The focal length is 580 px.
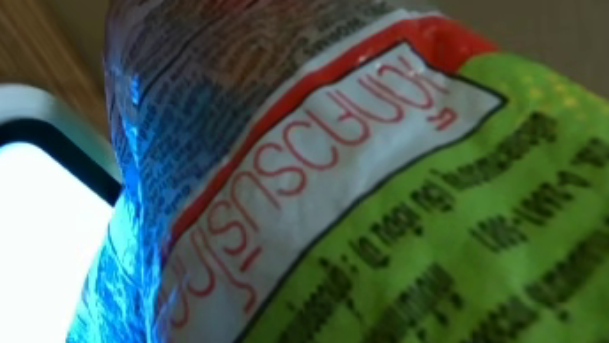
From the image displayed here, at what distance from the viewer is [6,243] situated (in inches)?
5.43

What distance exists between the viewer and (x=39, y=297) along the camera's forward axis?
0.15 metres

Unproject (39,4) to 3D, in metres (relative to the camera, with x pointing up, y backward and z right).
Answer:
(0.076, -0.247, -0.120)

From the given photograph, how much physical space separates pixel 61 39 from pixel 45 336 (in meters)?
0.16

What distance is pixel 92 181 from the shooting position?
0.16 metres

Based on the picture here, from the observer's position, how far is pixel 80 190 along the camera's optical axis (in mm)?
154

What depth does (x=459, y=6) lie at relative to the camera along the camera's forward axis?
19.6 centimetres

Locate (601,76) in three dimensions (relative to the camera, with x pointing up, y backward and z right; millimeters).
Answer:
(31, -200, 97)

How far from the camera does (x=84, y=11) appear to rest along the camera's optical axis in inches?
9.85

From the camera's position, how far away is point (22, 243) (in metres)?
0.14

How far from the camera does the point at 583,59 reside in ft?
0.65

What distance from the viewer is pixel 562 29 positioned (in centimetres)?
19.2

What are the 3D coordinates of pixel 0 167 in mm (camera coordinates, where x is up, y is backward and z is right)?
(1, -133, -74)
